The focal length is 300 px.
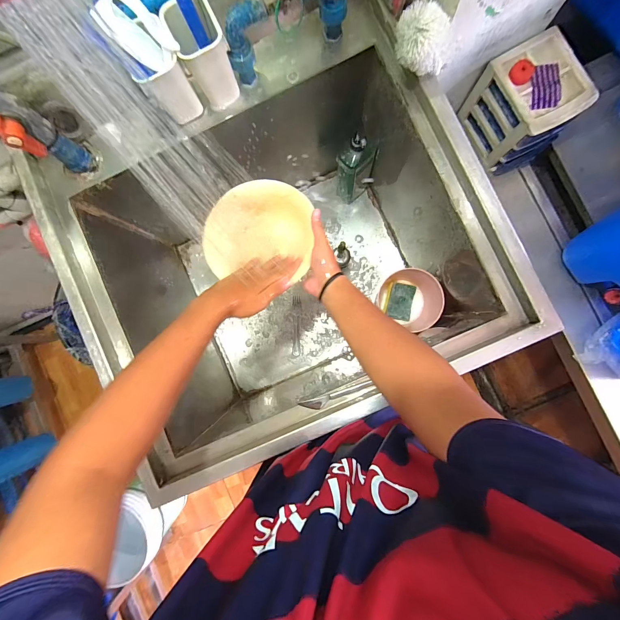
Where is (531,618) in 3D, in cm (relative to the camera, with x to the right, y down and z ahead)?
(10.5, 14.6, 14.2)

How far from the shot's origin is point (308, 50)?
0.55 meters

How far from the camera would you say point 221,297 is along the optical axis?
1.389ft

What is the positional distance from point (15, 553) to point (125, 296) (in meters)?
0.45

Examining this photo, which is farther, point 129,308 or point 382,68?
point 129,308

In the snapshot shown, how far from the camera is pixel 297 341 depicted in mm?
881

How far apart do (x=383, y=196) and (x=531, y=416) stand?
43.59 inches

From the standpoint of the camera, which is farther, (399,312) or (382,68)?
(399,312)

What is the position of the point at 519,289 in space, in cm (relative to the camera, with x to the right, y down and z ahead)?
(32.4, -3.2, 46.4)

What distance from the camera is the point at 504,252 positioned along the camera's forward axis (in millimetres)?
461

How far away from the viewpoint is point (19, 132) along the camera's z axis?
1.397ft

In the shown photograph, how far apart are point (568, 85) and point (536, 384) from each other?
1078mm

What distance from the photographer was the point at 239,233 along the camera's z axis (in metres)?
0.55

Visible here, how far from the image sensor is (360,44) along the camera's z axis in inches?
20.38

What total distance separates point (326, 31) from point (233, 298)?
1.586ft

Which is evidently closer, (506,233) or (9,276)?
(506,233)

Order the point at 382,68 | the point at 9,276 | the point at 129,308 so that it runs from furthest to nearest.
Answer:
the point at 9,276 → the point at 129,308 → the point at 382,68

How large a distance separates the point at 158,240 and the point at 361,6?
2.190ft

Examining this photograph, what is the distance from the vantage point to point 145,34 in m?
0.40

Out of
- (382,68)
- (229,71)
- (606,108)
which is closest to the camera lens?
(229,71)

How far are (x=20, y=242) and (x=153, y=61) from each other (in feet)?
2.70

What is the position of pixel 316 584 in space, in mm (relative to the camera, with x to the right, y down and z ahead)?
(4, 179, 195)

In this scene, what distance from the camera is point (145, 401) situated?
31.2 cm
